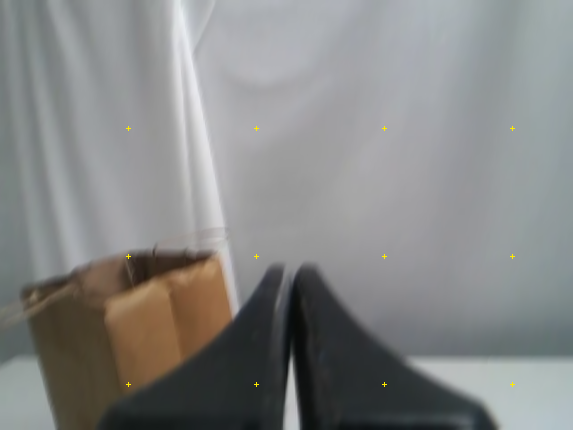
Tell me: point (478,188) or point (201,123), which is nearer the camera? point (478,188)
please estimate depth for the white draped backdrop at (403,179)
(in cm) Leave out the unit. 80.7
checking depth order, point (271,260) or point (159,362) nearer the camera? point (159,362)
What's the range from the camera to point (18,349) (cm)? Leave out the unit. 137.7
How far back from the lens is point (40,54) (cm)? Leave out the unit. 104.1
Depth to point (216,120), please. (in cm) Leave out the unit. 93.5
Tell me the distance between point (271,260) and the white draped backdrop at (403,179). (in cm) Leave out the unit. 33.0
